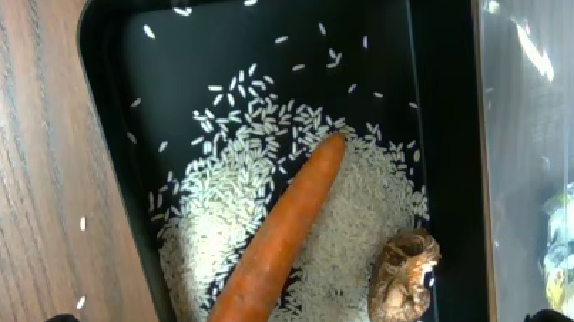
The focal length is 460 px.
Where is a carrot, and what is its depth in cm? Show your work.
Position in the image: (247, 302)
Edges: (254, 237), (294, 257)
Apparent size = √((294 - 254)² + (257 - 237)²) = 45 px
Physical size ≈ 2.3 cm
Depth = focal length × physical size / apparent size = 460 × 2.3 / 45 = 23.5 cm
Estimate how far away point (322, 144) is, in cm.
25.0
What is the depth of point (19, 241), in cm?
21.2
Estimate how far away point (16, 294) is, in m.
0.216
